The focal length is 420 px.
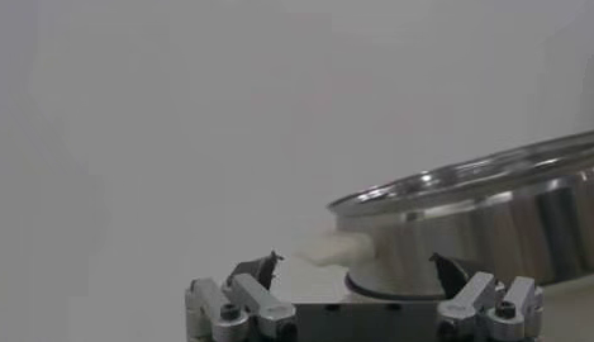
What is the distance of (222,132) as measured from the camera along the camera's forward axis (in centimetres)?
62.1

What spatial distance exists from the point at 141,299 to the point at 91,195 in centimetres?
15.3

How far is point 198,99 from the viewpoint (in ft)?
2.02

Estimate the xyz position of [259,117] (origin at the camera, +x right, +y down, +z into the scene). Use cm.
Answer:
(-5.6, -8.1, 63.9)

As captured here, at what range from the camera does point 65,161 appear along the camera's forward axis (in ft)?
1.85

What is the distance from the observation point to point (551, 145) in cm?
44.5

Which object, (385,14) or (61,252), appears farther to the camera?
(385,14)

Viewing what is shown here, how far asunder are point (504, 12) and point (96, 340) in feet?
2.93

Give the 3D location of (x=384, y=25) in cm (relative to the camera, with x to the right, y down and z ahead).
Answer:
(15.3, -25.2, 71.6)

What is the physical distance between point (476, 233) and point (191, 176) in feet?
1.44

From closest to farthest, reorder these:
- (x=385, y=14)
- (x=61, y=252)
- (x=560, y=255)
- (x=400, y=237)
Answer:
(x=560, y=255), (x=400, y=237), (x=61, y=252), (x=385, y=14)

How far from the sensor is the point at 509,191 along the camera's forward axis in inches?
9.63

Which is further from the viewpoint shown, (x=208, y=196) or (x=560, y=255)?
(x=208, y=196)

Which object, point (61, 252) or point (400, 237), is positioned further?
point (61, 252)

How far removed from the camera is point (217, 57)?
0.63 m

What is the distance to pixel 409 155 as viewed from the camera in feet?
2.34

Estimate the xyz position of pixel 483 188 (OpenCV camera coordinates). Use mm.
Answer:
(116, 11, 251)

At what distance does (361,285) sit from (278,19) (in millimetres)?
473

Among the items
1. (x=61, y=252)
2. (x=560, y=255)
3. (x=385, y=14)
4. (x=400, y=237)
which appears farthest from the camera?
(x=385, y=14)

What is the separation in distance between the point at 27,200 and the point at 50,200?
25 mm

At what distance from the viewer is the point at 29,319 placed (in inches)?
21.46

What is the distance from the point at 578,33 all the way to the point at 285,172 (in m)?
0.73

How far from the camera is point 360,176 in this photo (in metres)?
0.68
